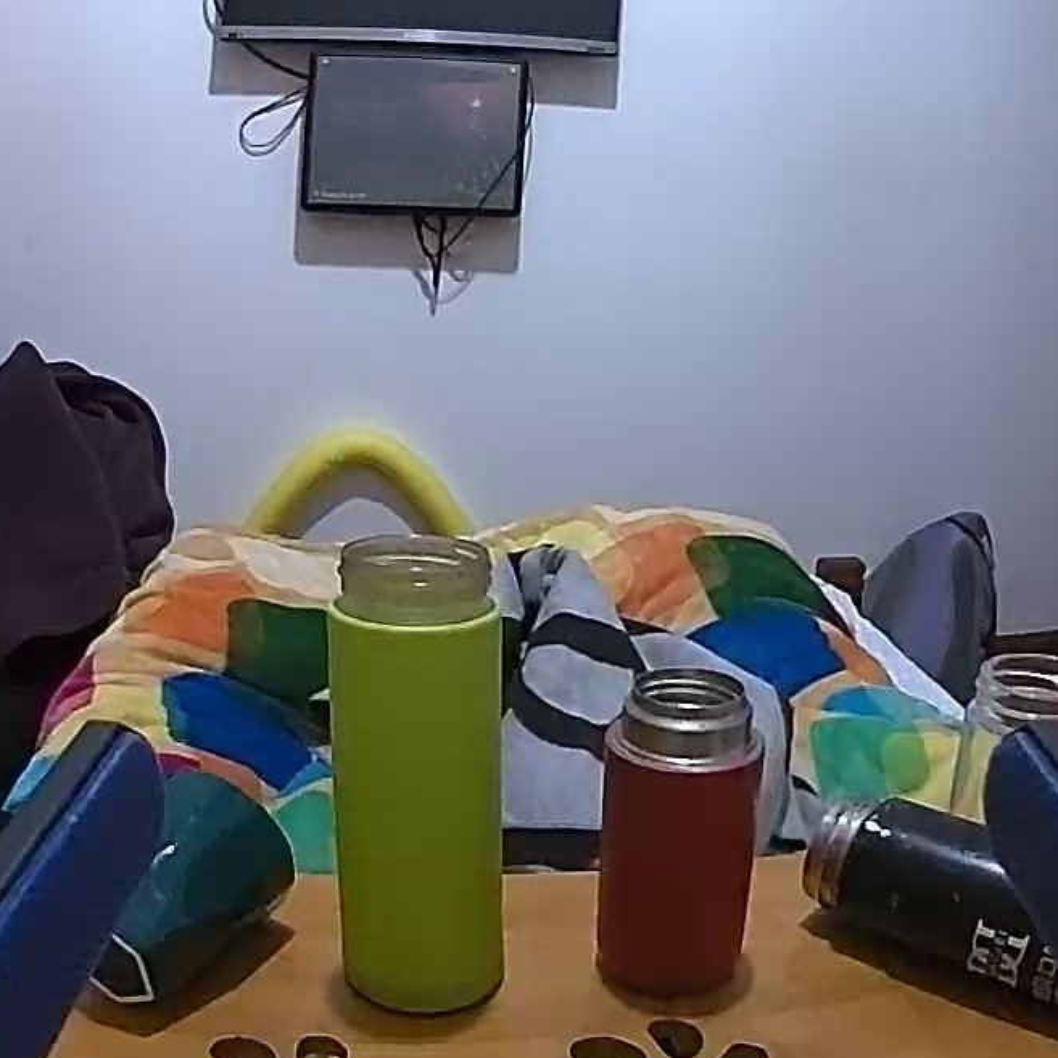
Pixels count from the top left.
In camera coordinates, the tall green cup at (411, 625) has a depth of 12.5 in.
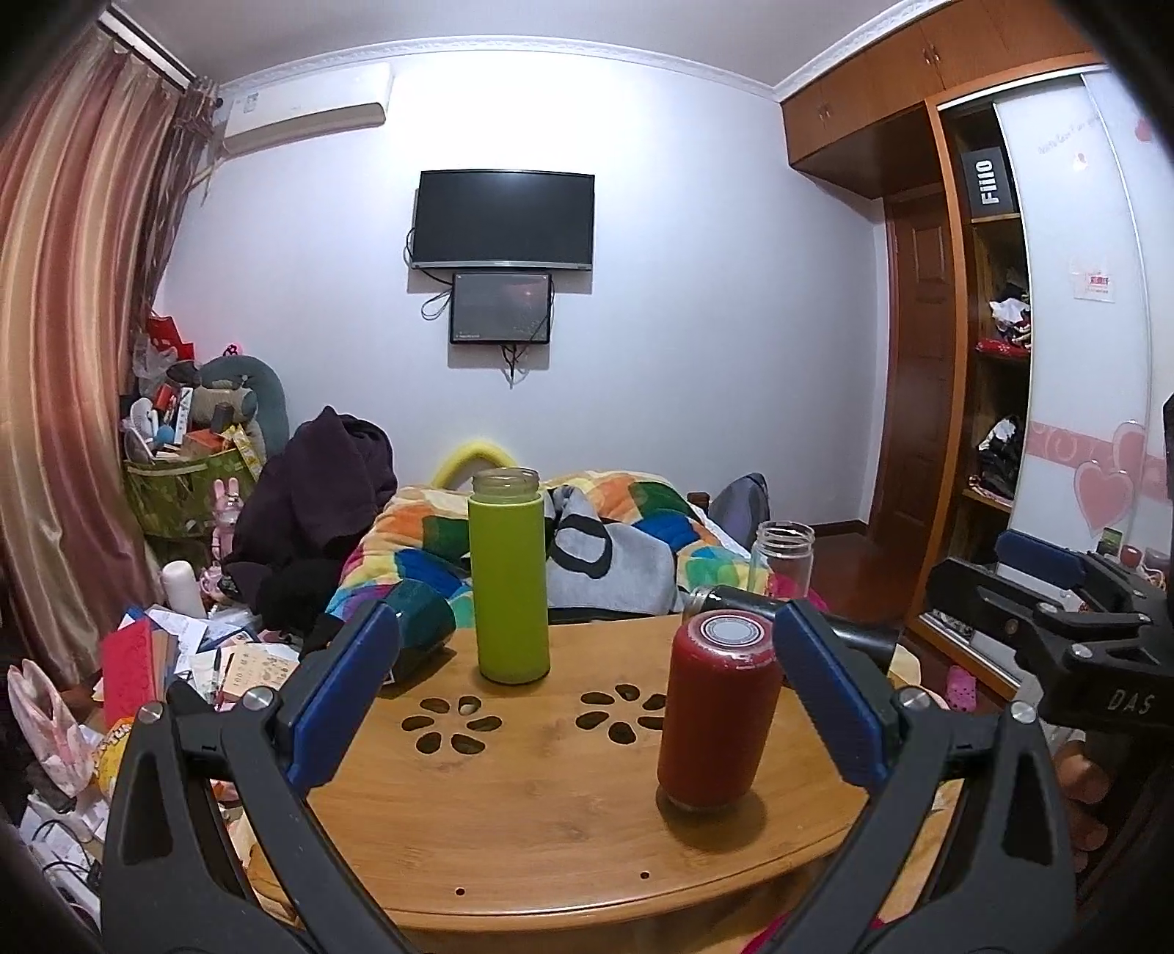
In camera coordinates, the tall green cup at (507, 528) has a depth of 13.2 in.
